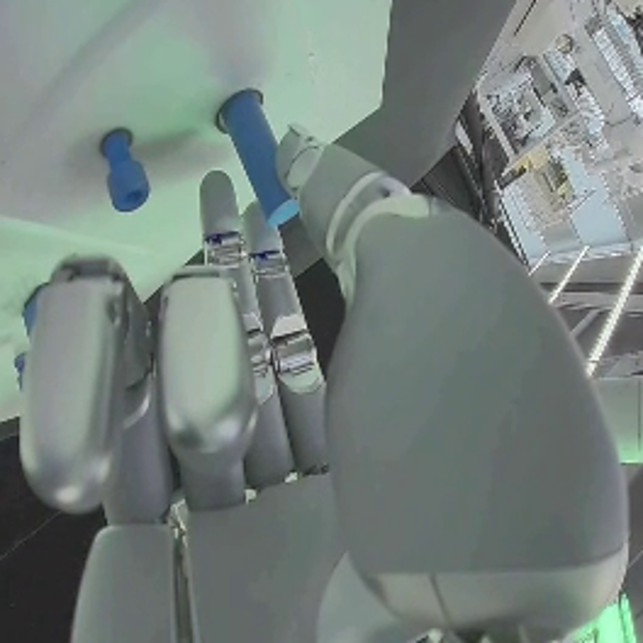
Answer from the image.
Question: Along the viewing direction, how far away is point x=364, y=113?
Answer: That's 0.205 metres.

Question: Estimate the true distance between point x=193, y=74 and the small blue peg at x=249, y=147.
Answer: Estimated: 0.031 metres.

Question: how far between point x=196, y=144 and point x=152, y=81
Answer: Straight line: 0.041 metres.

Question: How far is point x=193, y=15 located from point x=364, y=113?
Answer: roughly 0.154 metres

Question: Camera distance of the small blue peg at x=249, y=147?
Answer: Estimated at 0.116 metres.

